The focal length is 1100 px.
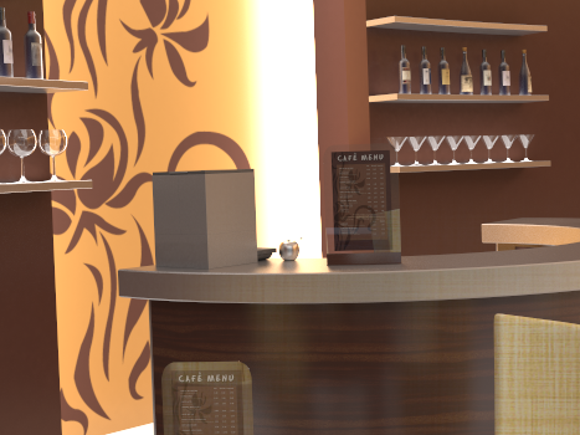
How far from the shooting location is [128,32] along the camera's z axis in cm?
622

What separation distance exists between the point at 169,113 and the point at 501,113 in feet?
7.15

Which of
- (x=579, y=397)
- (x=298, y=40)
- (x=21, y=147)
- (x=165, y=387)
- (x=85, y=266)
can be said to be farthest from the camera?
(x=298, y=40)

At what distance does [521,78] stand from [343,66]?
130cm

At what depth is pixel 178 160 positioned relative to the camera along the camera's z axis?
648 centimetres

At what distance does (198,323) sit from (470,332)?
0.93 meters

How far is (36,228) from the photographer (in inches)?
193

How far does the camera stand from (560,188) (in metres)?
7.35

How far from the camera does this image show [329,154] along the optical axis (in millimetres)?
3796

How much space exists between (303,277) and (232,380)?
42.7 inches

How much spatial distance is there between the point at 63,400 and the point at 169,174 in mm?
2426

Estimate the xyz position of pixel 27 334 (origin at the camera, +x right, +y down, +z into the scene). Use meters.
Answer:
(-1.13, 0.51, 4.87)

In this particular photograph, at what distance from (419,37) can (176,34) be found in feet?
4.84

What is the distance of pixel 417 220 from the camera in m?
6.77

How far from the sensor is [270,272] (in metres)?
3.63

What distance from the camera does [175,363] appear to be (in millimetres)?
2549

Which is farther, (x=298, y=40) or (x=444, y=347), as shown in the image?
(x=298, y=40)

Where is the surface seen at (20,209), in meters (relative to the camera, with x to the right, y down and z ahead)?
(-1.15, -0.04, 4.84)

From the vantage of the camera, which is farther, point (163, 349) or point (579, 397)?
point (163, 349)

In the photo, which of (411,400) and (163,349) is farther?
(163,349)

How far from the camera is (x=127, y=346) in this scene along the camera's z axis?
6.25 m

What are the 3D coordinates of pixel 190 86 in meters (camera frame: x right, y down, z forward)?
(-0.58, -0.77, 6.54)

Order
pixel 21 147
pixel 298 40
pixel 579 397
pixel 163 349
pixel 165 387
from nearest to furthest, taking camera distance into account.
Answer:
pixel 165 387
pixel 579 397
pixel 163 349
pixel 21 147
pixel 298 40
